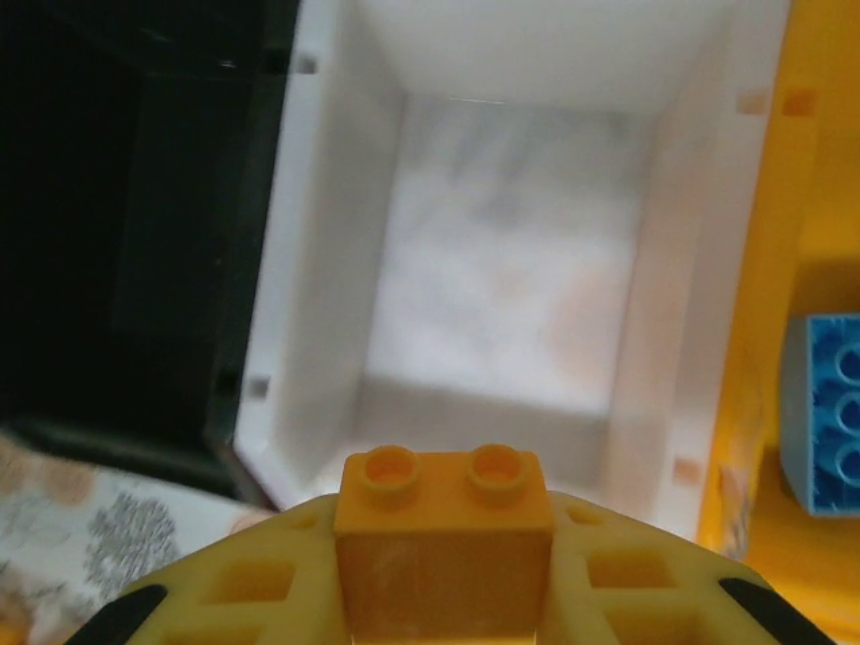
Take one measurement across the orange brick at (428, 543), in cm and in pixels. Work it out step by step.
Real size: about 2.9 cm
Edges: (336, 544), (551, 542)
Size in pixels = sqrt((551 - 336)^2 + (544 - 542)^2) = 215 px
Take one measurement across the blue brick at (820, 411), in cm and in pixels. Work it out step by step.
Real size: about 6.5 cm
Edges: (820, 315), (820, 516)
Size in pixels = 516 - 315 = 201 px
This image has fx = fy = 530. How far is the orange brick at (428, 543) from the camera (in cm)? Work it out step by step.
Distance = focal length * real size / size in pixels = 530 * 2.9 / 215 = 7.1 cm
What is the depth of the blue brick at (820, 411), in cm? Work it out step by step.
Distance = focal length * real size / size in pixels = 530 * 6.5 / 201 = 17.1 cm
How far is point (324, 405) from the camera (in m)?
0.179
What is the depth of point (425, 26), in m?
0.157
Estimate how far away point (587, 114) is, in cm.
20.1
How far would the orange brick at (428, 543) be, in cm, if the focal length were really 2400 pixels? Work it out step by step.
Distance = focal length * real size / size in pixels = 2400 * 2.9 / 215 = 32.4 cm
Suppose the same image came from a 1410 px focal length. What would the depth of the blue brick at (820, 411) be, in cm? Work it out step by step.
Distance = focal length * real size / size in pixels = 1410 * 6.5 / 201 = 45.6 cm
